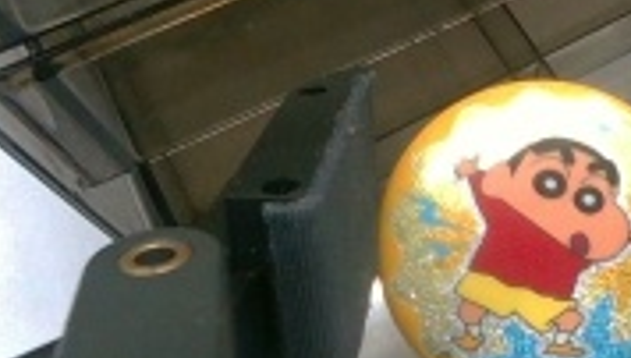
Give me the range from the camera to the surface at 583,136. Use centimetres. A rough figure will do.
9 cm

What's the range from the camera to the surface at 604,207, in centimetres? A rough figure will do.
9 cm

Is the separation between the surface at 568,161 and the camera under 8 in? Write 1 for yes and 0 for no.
1

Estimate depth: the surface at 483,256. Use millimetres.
87 mm

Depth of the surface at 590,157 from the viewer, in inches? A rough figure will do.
3 in

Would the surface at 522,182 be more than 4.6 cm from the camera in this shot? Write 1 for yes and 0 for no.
1

